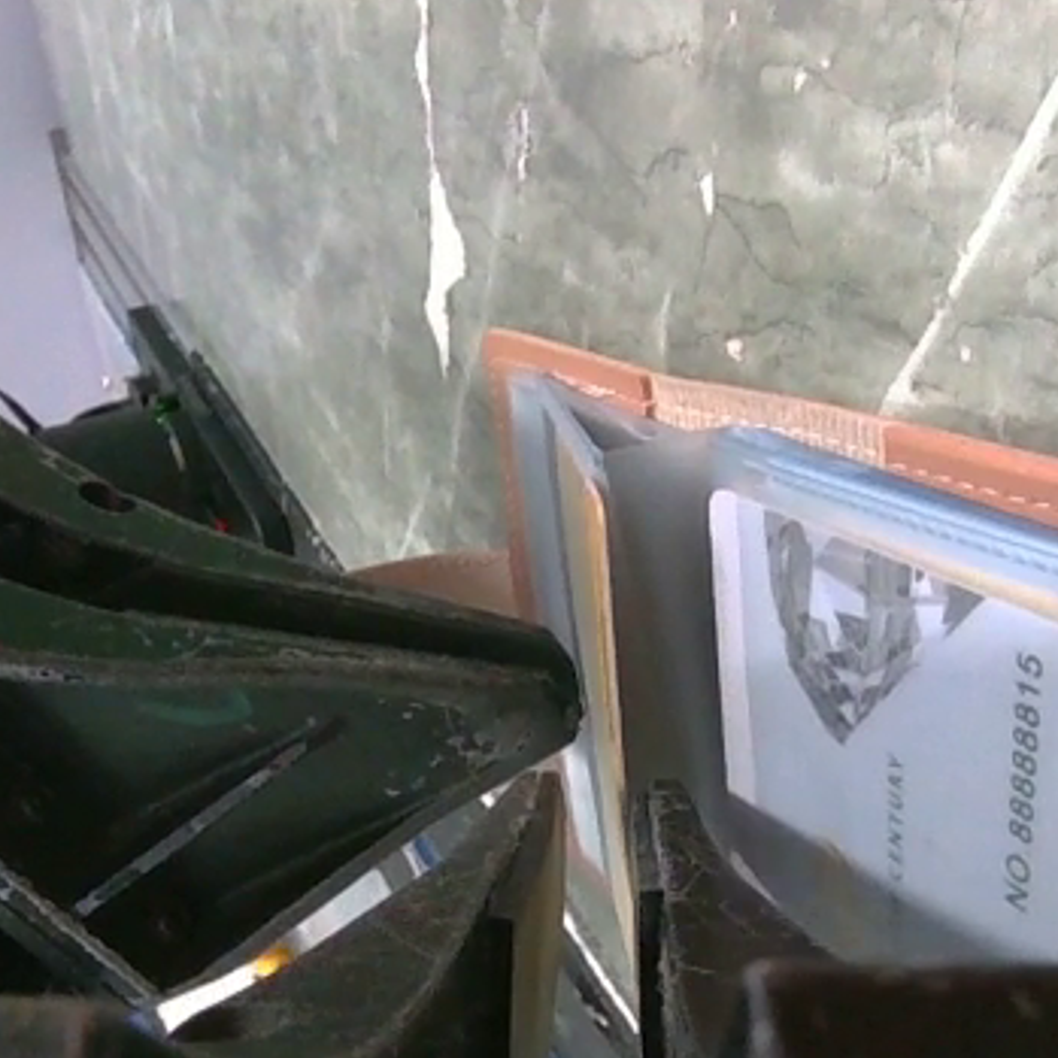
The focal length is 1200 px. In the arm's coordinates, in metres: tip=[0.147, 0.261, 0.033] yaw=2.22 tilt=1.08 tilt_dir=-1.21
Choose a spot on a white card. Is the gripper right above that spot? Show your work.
White card: pixel (907, 710)
Where the gripper would land: (707, 751)
Gap right in the picture ~ 0.031 m
Gap up in the picture ~ 0.028 m
Picture right, in the arm's axes = (cos(yaw), sin(yaw)) = (cos(2.22), sin(2.22)) = (-0.605, 0.797)
Picture up, in the arm's axes = (-sin(yaw), cos(yaw)) = (-0.797, -0.605)
Move = gap right * picture right + gap up * picture up = 0.031 * (-0.605, 0.797) + 0.028 * (-0.797, -0.605) = (-0.041, 0.008) m
New position = tip + move = (0.147, 0.261) + (-0.041, 0.008) = (0.106, 0.269) m
Distance to move = sqrt((-0.041)**2 + 0.008**2) = 0.042 m
Lined up (within 0.02 m)? 0.042 >= 0.02, so no
